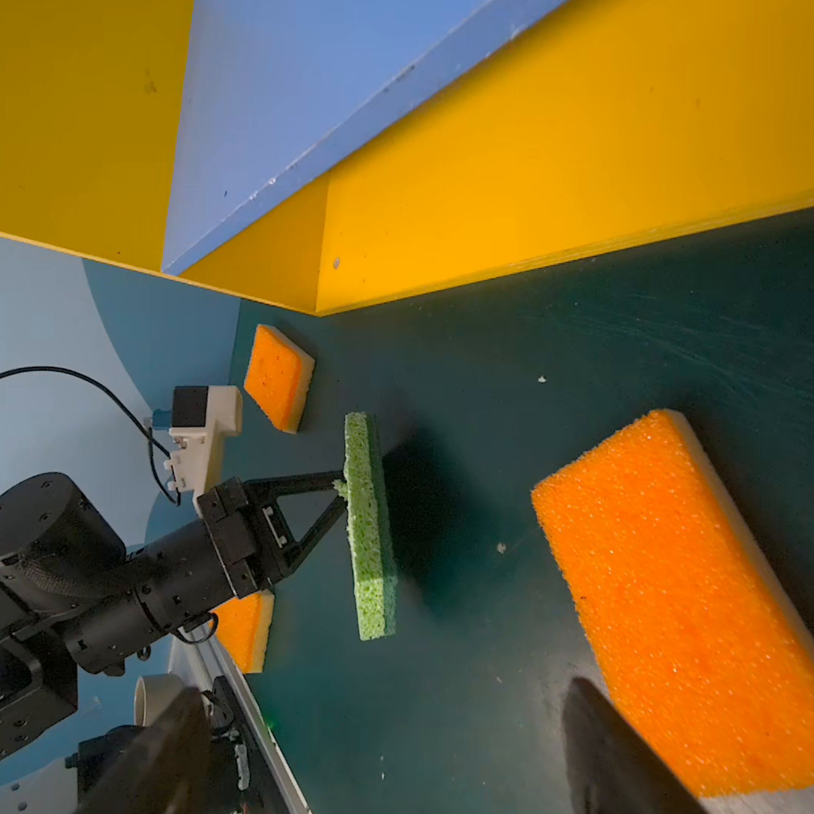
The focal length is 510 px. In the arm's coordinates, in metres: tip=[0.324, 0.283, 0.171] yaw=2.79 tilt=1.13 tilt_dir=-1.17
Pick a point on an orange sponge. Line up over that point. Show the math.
Orange sponge: at (711, 661)
Spot straight below the gripper: (706, 637)
Offset right in the picture: about 0.001 m
Offset up in the picture: about -0.007 m
Picture right, in the arm's axes = (cos(yaw), sin(yaw)) = (cos(2.79), sin(2.79)) = (-0.939, 0.344)
Picture up, in the arm's axes = (-sin(yaw), cos(yaw)) = (-0.344, -0.939)
Move = offset right * picture right + offset up * picture up = 0.001 * (-0.939, 0.344) + (-0.007) * (-0.344, -0.939) = (0.001, 0.007) m
New position = tip + move = (0.324, 0.283) + (0.001, 0.007) = (0.325, 0.290) m
Distance to move = sqrt(0.001^2 + 0.007^2) = 0.007 m
Lined up before moving (within 0.02 m)? 0.007 < 0.02, so yes
